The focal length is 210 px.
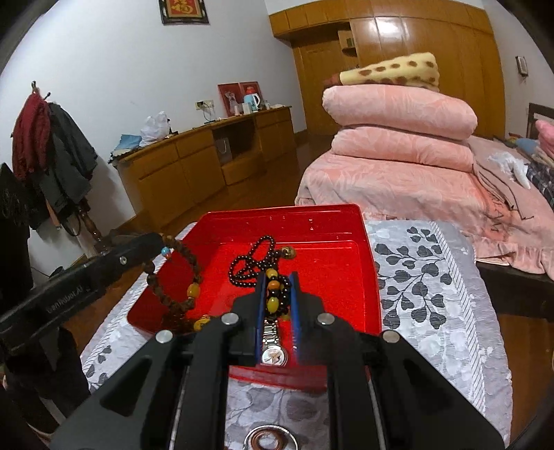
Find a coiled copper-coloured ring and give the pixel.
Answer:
(270, 440)

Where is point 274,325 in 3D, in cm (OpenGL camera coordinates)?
(-0.3, -10.4, -20.9)

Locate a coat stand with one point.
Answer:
(52, 156)

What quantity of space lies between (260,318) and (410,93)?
87.4 centimetres

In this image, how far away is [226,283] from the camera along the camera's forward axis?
298 mm

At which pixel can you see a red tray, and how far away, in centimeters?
(329, 260), 30.1 centimeters

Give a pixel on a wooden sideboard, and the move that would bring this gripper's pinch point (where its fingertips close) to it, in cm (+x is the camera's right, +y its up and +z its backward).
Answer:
(194,166), offset (-68.1, 53.3, -147.2)

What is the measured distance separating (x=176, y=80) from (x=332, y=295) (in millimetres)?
2367

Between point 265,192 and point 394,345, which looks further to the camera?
point 265,192

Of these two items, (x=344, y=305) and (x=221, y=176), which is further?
(x=221, y=176)

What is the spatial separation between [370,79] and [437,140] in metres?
0.357

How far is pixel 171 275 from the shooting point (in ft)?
0.838

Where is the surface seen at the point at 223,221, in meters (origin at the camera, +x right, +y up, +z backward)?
(-0.091, 0.010, -0.349)

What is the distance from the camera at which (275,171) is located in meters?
2.153

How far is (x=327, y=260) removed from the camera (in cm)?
30.2

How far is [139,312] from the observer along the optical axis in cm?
19.2

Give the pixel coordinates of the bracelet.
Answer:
(197, 278)

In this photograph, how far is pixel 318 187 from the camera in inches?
28.99

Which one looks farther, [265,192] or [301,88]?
[301,88]

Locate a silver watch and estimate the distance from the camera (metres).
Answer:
[274,353], 0.187 metres

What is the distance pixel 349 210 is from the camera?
0.953 ft

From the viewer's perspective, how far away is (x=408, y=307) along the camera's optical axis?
20.2 cm

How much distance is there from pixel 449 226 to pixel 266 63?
3.439m
